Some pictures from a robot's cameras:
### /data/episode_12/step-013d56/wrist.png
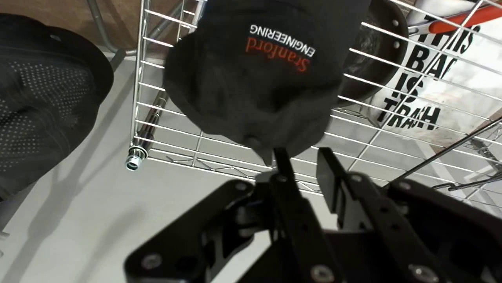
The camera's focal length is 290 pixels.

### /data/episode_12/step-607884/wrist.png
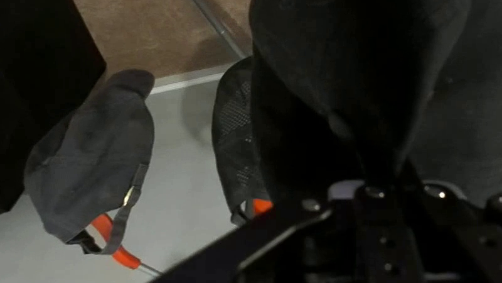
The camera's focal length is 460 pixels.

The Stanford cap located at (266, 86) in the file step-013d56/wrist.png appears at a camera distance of 30.5 centimetres.
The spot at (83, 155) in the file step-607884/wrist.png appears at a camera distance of 54.2 centimetres.
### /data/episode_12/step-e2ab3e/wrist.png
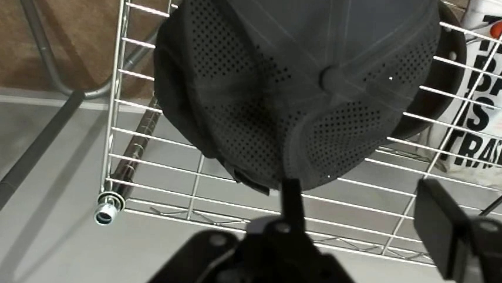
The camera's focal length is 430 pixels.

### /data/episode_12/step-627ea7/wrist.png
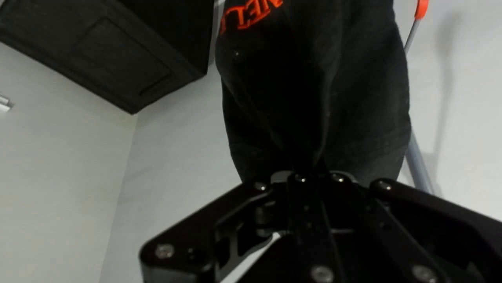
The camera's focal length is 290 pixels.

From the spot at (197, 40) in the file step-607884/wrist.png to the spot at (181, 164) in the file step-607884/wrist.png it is 53.1 centimetres.
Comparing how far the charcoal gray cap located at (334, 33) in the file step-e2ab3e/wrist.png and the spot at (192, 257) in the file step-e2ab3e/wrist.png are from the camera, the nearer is the spot at (192, 257) in the file step-e2ab3e/wrist.png.
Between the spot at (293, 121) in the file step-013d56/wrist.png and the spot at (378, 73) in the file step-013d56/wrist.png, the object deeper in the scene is the spot at (378, 73) in the file step-013d56/wrist.png.
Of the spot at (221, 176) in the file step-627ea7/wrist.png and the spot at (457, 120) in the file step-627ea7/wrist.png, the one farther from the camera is the spot at (221, 176) in the file step-627ea7/wrist.png.
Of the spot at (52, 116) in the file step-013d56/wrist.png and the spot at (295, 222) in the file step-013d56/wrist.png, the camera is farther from the spot at (52, 116) in the file step-013d56/wrist.png.
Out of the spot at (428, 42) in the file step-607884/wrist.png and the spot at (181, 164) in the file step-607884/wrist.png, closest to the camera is the spot at (428, 42) in the file step-607884/wrist.png.
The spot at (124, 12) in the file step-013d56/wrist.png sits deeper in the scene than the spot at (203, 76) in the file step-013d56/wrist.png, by 93.5 centimetres.
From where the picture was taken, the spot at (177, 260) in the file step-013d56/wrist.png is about 8.3 centimetres away.
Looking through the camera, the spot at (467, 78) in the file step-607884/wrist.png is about 17.1 centimetres away.
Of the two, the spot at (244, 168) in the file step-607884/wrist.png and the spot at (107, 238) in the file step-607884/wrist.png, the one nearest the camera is the spot at (244, 168) in the file step-607884/wrist.png.
